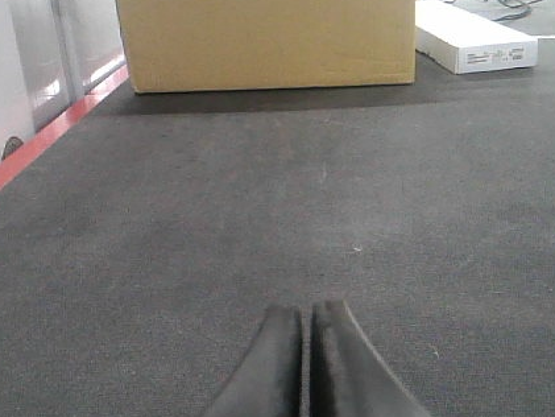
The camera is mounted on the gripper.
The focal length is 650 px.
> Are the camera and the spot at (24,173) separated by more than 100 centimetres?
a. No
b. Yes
a
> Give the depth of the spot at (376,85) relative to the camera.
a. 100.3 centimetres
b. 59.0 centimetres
a
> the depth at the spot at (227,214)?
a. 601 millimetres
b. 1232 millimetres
a
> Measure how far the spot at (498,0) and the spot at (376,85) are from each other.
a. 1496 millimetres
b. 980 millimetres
b
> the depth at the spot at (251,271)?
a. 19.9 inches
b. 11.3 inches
a
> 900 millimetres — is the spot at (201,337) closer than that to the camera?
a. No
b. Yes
b
